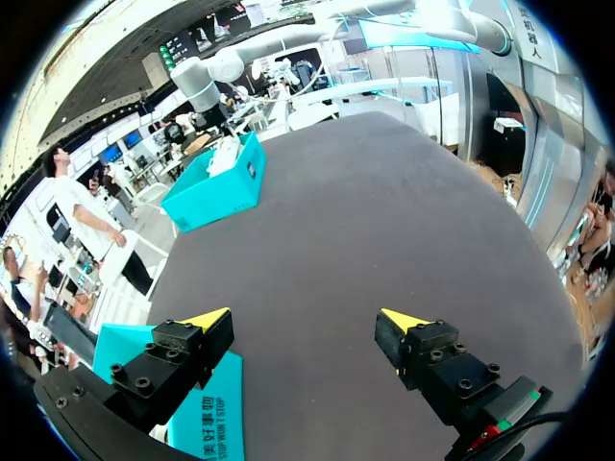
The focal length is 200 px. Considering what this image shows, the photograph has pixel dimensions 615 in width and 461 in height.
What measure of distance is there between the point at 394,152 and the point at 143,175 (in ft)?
21.35

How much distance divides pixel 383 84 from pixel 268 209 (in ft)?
7.07

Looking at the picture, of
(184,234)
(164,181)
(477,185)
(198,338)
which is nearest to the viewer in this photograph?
(198,338)

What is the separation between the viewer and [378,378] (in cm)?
21.0

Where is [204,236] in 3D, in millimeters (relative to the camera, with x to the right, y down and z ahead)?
(-304, 4, 557)

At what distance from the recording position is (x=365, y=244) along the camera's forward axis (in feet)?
1.22

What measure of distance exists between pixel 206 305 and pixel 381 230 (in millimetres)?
395

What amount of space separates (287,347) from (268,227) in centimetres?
29.3

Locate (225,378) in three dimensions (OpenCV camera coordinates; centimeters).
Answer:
(-11.4, 20.4, 22.0)

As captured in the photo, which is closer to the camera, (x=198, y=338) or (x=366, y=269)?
(x=198, y=338)

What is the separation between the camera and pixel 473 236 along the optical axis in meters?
0.30

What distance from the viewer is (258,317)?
0.33 m

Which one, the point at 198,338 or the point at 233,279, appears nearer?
the point at 198,338

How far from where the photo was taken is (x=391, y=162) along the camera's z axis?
1.754 ft

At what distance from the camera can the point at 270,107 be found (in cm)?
393.8

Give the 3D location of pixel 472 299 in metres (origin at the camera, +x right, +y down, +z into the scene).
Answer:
(0.263, 0.101, 0.229)

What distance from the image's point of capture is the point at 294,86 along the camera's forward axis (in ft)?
9.71

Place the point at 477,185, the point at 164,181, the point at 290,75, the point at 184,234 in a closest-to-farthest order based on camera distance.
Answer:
the point at 477,185
the point at 184,234
the point at 290,75
the point at 164,181

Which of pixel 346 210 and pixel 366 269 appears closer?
pixel 366 269

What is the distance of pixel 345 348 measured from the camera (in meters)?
0.26

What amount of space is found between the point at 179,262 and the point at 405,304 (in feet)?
1.89

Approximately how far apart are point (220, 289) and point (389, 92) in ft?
18.65

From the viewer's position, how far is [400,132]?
2.202 ft
